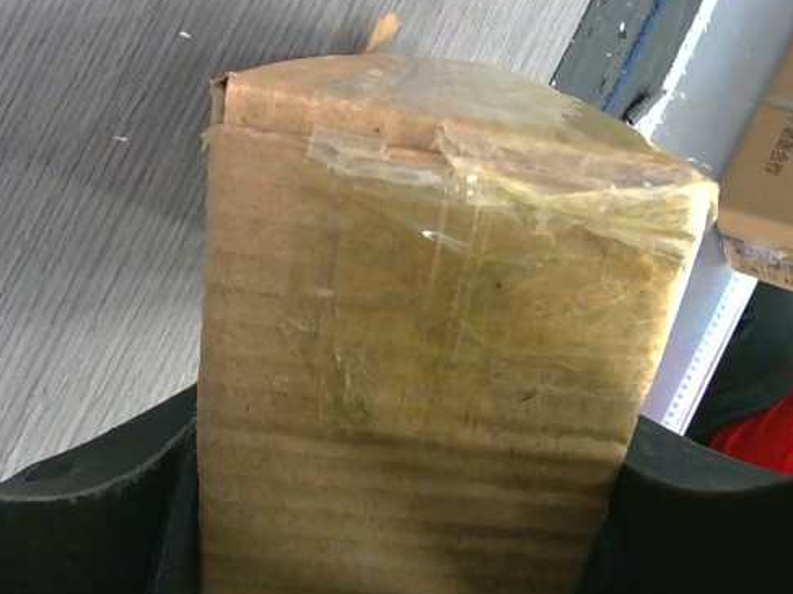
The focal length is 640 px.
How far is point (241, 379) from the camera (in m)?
0.075
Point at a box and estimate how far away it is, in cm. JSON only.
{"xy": [450, 251], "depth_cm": 7.1}
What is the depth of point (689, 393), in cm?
71.6
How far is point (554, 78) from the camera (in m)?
0.321
